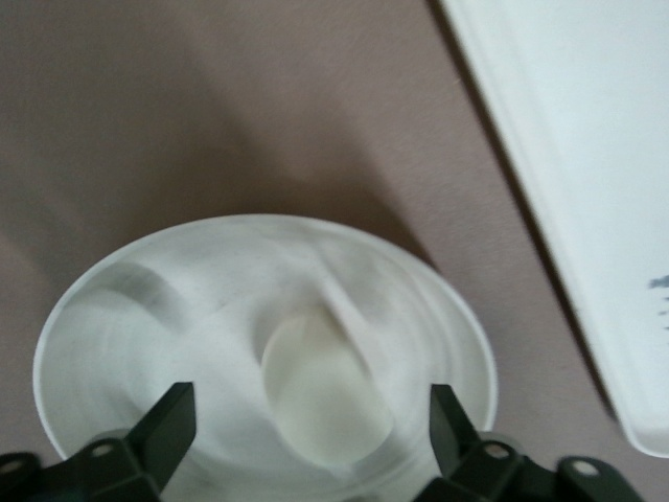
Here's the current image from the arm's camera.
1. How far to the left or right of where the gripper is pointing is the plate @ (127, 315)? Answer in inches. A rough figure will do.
left by 3 in
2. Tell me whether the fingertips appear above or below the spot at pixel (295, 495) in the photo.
above
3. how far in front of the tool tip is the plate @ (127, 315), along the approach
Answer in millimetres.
9 mm
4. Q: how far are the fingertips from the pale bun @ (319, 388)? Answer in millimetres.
10 mm
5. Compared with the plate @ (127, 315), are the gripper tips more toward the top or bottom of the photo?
bottom
